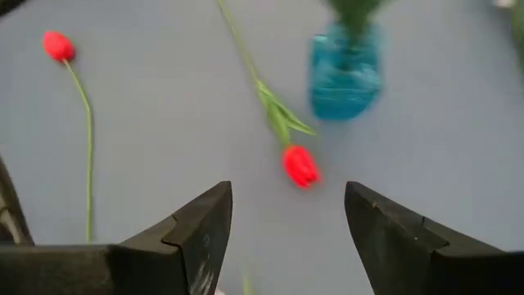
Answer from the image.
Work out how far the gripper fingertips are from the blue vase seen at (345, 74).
0.173 metres.

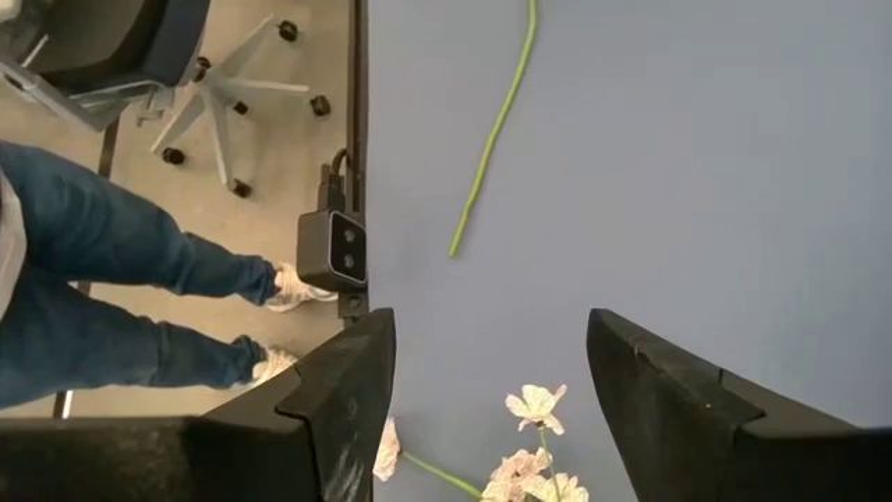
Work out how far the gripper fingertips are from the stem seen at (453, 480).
0.203 metres.

